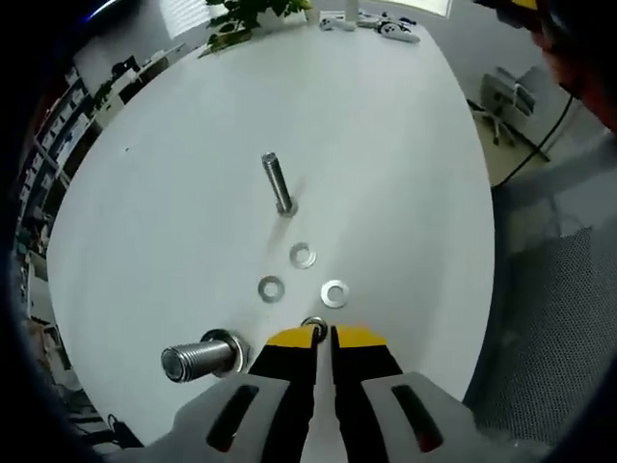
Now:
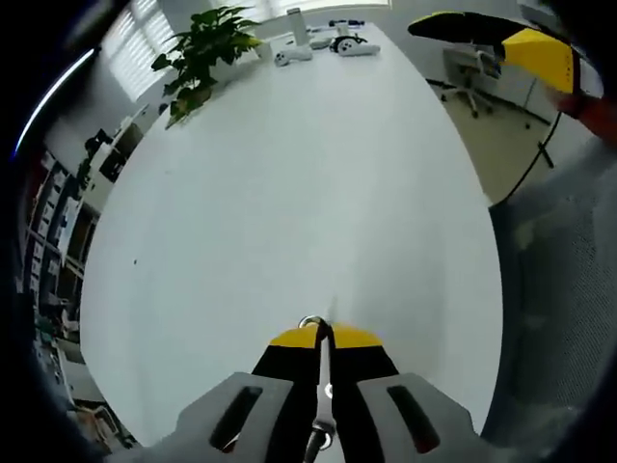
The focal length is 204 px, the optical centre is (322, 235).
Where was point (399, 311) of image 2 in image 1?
[378, 214]
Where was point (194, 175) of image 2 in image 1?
[214, 87]
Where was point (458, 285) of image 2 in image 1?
[448, 214]
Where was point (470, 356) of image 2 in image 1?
[456, 304]
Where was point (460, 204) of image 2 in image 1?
[459, 153]
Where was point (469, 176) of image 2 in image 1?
[473, 140]
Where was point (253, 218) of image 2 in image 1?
[255, 115]
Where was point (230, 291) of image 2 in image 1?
[207, 168]
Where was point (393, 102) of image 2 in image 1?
[416, 75]
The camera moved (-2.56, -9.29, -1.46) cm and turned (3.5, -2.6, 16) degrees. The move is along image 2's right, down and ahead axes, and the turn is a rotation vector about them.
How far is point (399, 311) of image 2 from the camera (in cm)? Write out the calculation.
In image 1: (378, 214)
Lens distortion: too large to triangulate
Depth ≈ 17.7 cm
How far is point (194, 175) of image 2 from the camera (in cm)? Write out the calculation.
In image 1: (214, 87)
Lens distortion: too large to triangulate
Depth ≈ 32.8 cm
